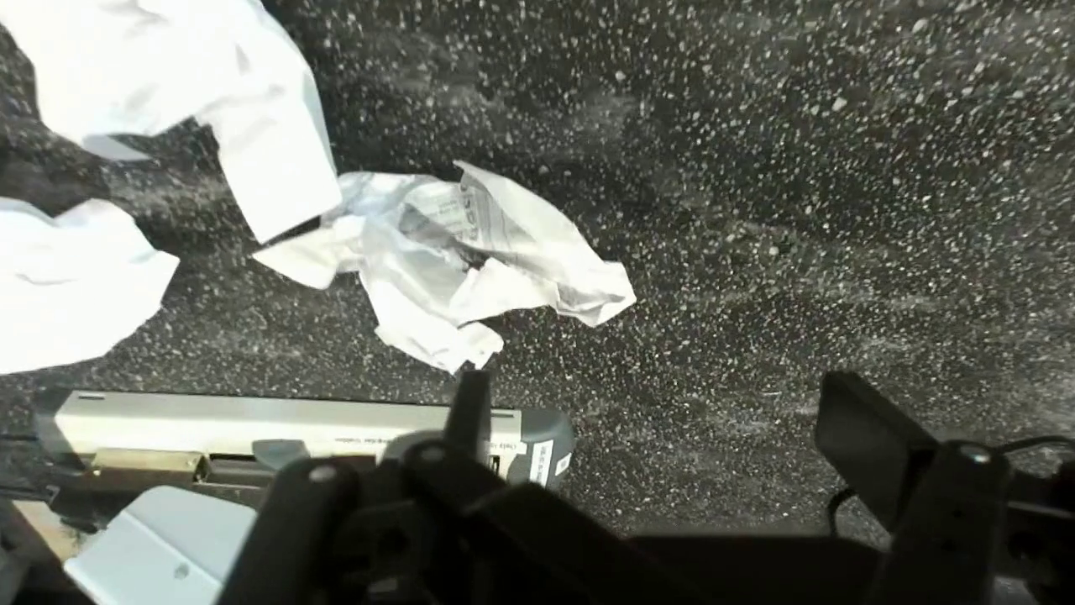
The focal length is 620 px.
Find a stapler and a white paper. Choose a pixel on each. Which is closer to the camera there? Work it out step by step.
Stapler: pixel (128, 442), depth: about 36.4 cm
White paper: pixel (84, 271), depth: about 26.8 cm
Depths: 26.8 < 36.4
Closer: white paper
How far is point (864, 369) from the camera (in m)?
0.364
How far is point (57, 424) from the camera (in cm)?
35.6
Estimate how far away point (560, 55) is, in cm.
24.3
